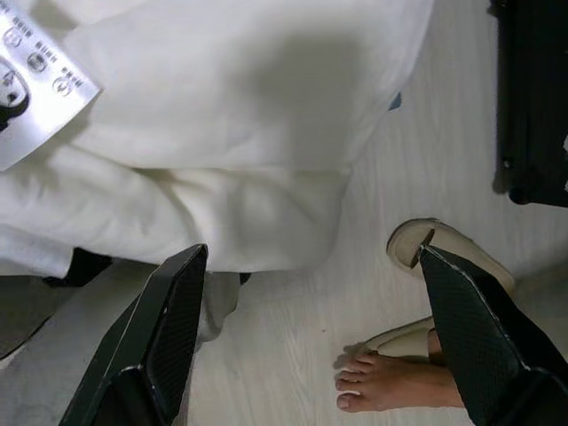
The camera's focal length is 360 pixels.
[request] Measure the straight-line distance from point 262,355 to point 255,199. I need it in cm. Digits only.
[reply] 52.7
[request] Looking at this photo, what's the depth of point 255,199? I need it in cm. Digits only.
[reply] 20.2
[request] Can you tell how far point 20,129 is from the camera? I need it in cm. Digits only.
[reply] 14.2
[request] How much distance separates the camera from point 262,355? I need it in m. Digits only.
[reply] 0.652
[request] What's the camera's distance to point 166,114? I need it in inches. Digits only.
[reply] 6.4
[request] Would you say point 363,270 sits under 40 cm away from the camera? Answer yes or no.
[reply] no
